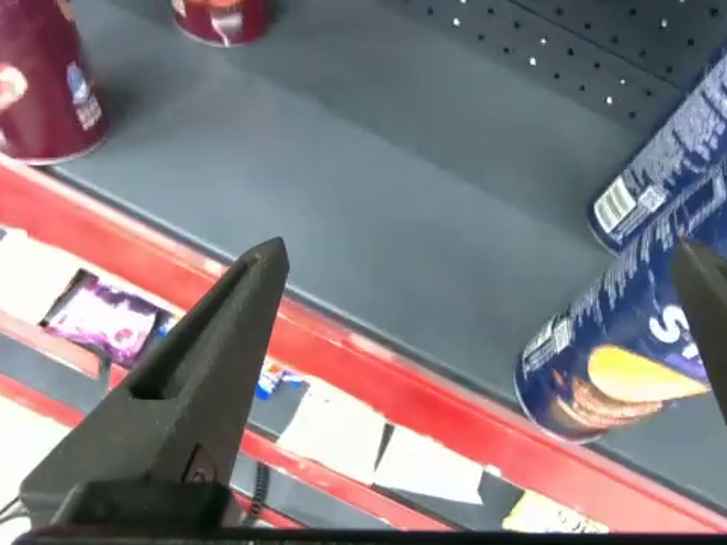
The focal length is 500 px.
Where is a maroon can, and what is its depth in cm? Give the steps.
Position in the image: (224, 23)
Edge pixels: (177, 23), (265, 23)
Span in the image = 265 − 177 = 88 px
Real span ≈ 6.0 cm
Distance = focal length × real span ÷ span in the image = 500 × 6.0 ÷ 88 = 34.1 cm
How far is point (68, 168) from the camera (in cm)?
28.4
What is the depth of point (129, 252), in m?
0.283
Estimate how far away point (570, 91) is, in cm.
44.5
